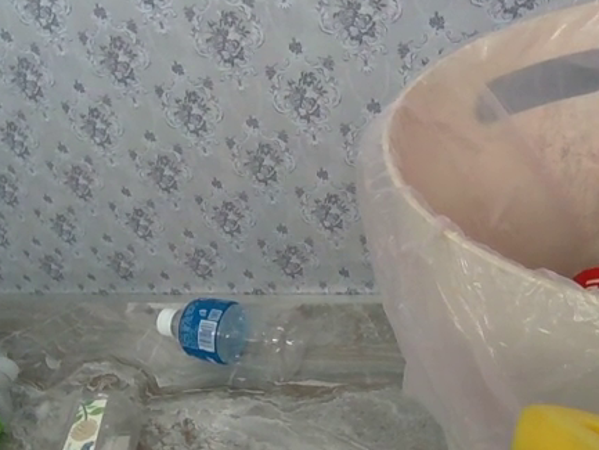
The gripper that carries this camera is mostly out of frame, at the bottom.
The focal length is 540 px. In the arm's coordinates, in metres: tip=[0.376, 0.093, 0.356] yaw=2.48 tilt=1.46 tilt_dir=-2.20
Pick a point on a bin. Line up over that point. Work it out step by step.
Bin: pixel (493, 155)
Spot straight below the gripper: below the image
Gap right in the image ≈ 0.135 m
Gap up in the image ≈ 0.245 m
Image right, in the arm's axes = (cos(yaw), sin(yaw)) = (cos(2.48), sin(2.48)) = (-0.789, 0.614)
Image up, in the arm's axes = (-sin(yaw), cos(yaw)) = (-0.614, -0.789)
Move = gap right * image right + gap up * image up = 0.135 * (-0.789, 0.614) + 0.245 * (-0.614, -0.789) = (-0.257, -0.110) m
Goal = tip + move = (0.376, 0.093) + (-0.257, -0.110) = (0.119, -0.017) m
Length of the move = sqrt((-0.257)^2 + (-0.110)^2) = 0.280 m
Lined up before the move (within 0.02 m)? 0.280 >= 0.02, so no
